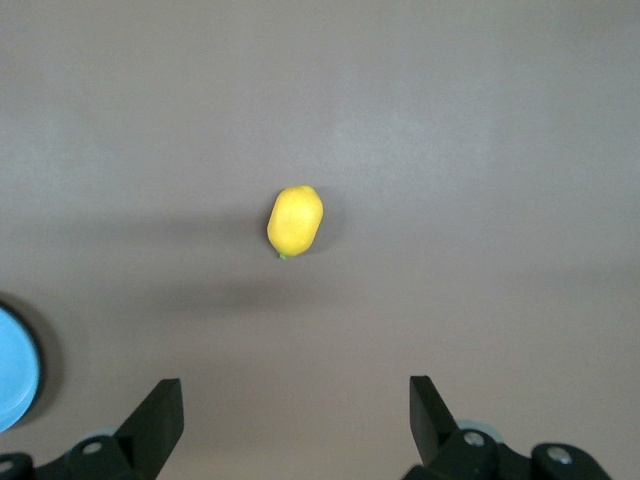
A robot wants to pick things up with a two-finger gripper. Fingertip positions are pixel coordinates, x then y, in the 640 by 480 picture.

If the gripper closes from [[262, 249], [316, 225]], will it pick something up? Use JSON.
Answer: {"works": false, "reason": "finger_hits_object"}

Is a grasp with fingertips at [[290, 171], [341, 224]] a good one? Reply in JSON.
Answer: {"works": false, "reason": "slips"}

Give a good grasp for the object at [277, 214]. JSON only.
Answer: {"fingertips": [[264, 211], [324, 233]]}

